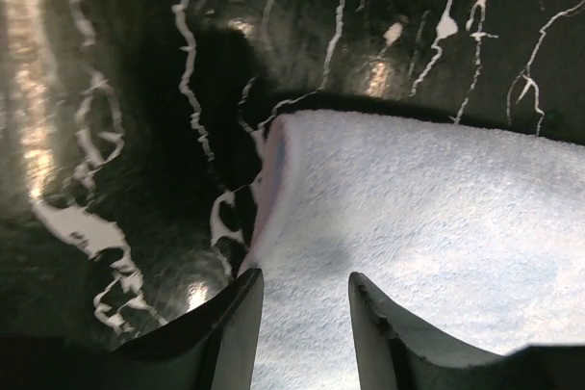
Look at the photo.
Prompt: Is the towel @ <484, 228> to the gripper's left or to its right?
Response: right

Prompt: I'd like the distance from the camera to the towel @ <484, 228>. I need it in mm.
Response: 171 mm

